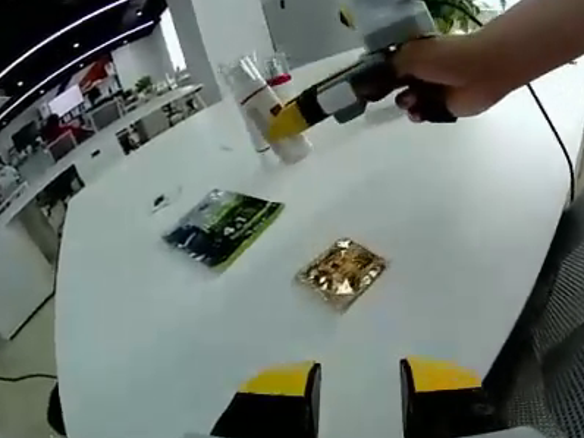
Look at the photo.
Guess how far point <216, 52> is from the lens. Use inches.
About 96.8 in
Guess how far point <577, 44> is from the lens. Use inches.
About 5.2 in
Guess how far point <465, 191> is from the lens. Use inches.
About 11.7 in
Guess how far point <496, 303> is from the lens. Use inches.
About 7.3 in
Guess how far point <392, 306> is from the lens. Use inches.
About 8.7 in
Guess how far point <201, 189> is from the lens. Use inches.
About 19.9 in
